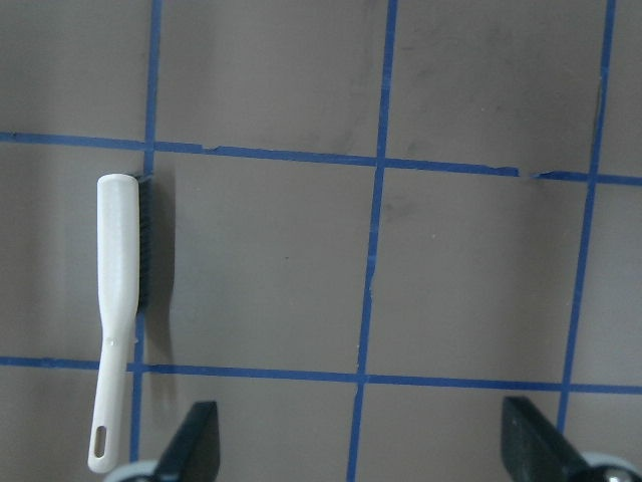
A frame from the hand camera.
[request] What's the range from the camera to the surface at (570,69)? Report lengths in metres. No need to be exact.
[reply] 0.50 m
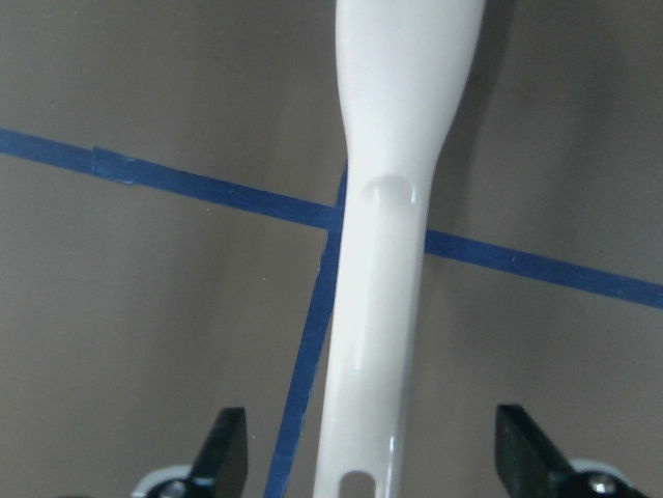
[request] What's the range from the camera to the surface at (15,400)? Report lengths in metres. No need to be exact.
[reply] 0.22 m
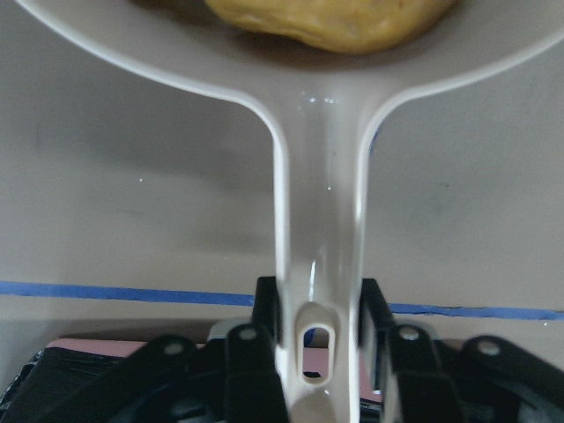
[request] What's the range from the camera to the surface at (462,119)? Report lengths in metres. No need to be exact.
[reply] 0.20 m
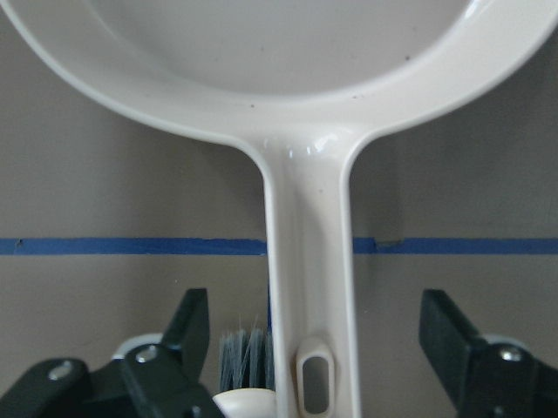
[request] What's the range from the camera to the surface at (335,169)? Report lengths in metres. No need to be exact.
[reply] 0.16 m
